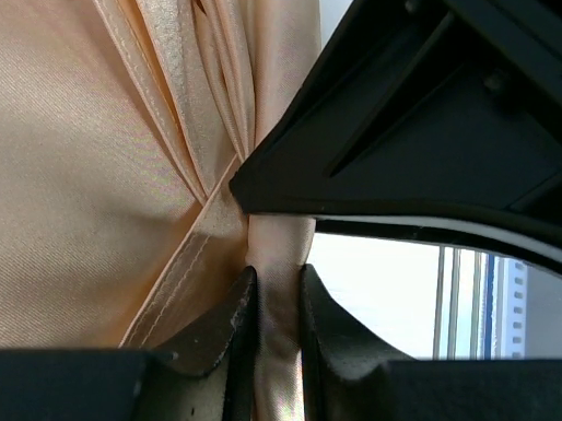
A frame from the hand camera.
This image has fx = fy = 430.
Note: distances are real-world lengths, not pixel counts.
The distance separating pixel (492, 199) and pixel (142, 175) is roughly 3.8 inches.
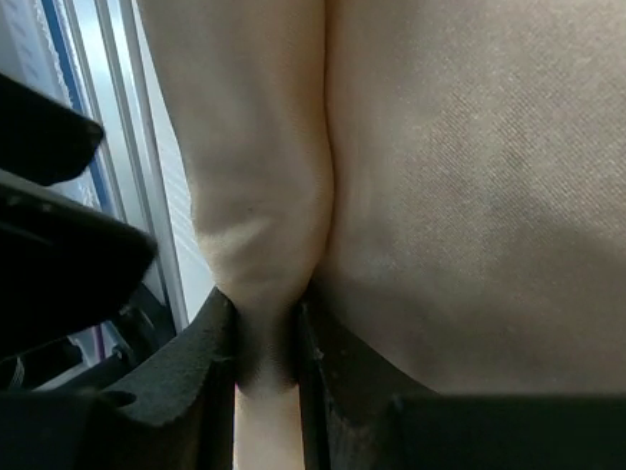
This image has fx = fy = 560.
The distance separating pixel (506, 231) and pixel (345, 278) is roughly 1.8 inches.
